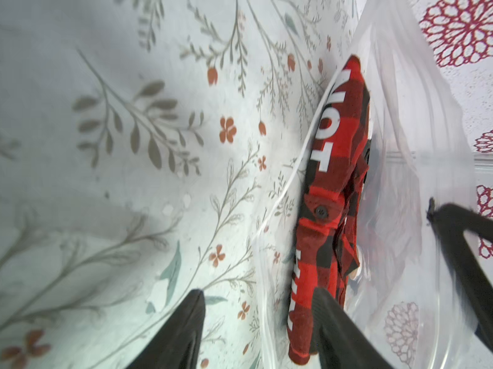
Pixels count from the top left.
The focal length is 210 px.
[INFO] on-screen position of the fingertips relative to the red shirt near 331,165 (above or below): below
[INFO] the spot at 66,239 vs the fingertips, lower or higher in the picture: higher
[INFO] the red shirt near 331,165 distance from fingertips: 0.13 meters
